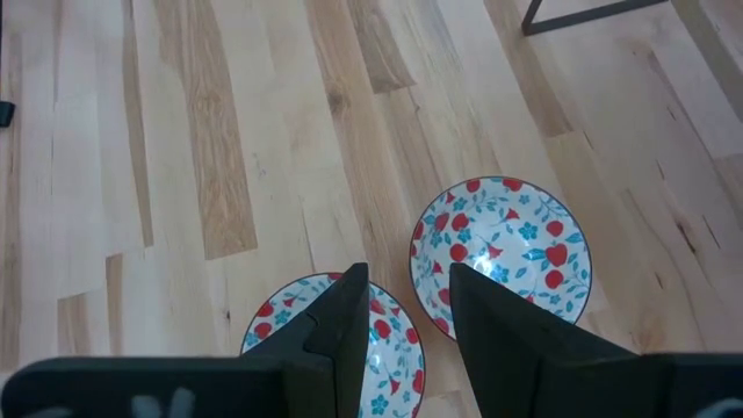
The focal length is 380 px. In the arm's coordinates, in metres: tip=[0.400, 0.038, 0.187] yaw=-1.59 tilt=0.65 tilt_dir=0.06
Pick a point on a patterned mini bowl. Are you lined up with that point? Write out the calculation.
Patterned mini bowl: pixel (392, 388)
Where the gripper would land, going straight down: (402, 303)
Offset right in the image ≈ -0.007 m
Offset up in the image ≈ -0.057 m
Image right, in the arm's axes = (cos(yaw), sin(yaw)) = (cos(-1.59), sin(-1.59)) = (-0.019, -1.000)
Image up, in the arm's axes = (-sin(yaw), cos(yaw)) = (1.000, -0.019)
Move = offset right * image right + offset up * image up = -0.007 * (-0.019, -1.000) + (-0.057) * (1.000, -0.019) = (-0.057, 0.008) m
Target = tip + move = (0.400, 0.038) + (-0.057, 0.008) = (0.343, 0.046) m
Distance to move = sqrt((-0.057)^2 + 0.008^2) = 0.058 m
Lined up (within 0.02 m)? 0.058 >= 0.02, so no
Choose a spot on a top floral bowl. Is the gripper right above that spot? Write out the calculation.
Top floral bowl: pixel (496, 225)
Where the gripper would land, going straight down: (402, 303)
Offset right in the image ≈ 0.075 m
Offset up in the image ≈ 0.061 m
Image right, in the arm's axes = (cos(yaw), sin(yaw)) = (cos(-1.59), sin(-1.59)) = (-0.019, -1.000)
Image up, in the arm's axes = (-sin(yaw), cos(yaw)) = (1.000, -0.019)
Move = offset right * image right + offset up * image up = 0.075 * (-0.019, -1.000) + 0.061 * (1.000, -0.019) = (0.060, -0.076) m
Target = tip + move = (0.400, 0.038) + (0.060, -0.076) = (0.460, -0.038) m
Distance to move = sqrt(0.060^2 + (-0.076)^2) = 0.097 m
Lined up (within 0.02 m)? 0.097 >= 0.02, so no
